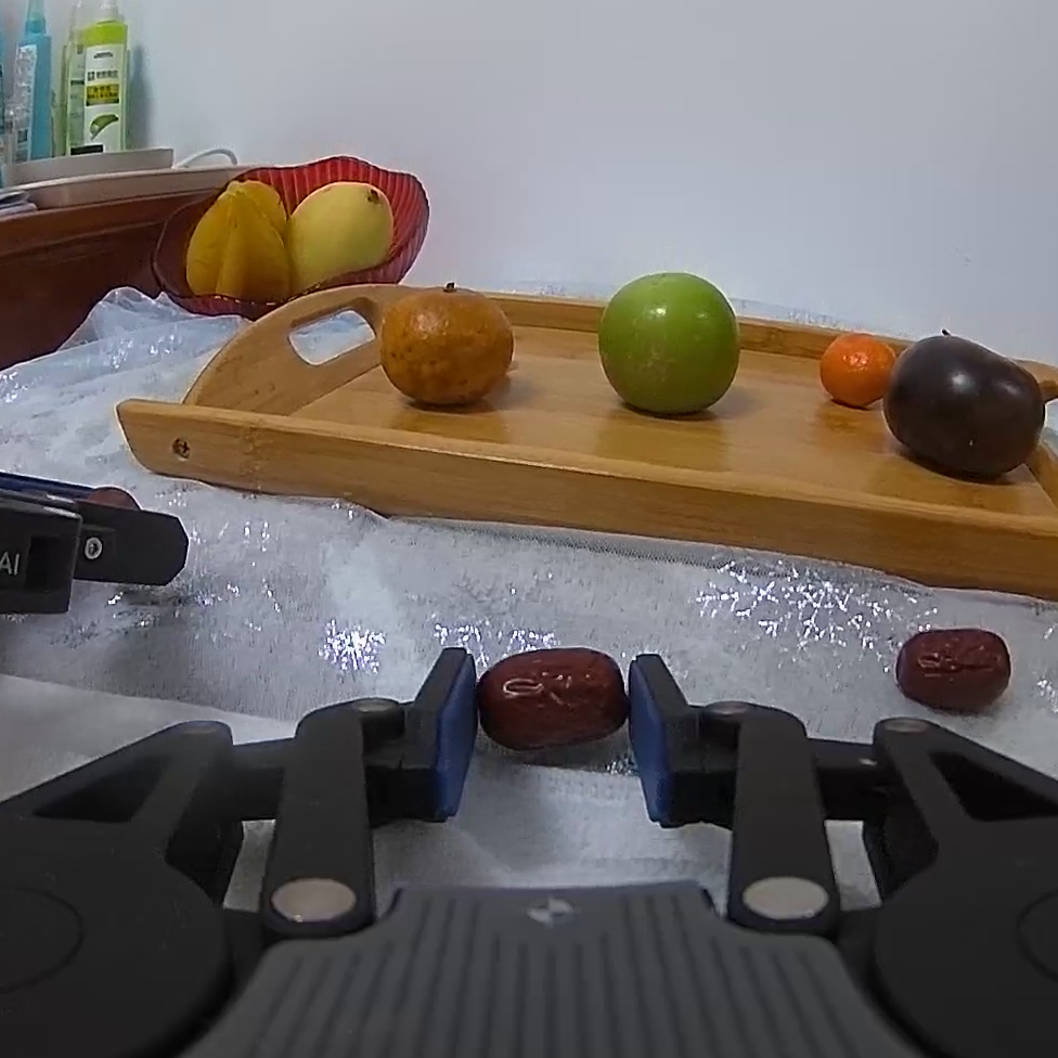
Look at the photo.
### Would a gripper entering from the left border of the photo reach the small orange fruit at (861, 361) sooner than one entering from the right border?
No.

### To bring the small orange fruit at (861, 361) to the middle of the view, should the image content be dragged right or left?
Left.

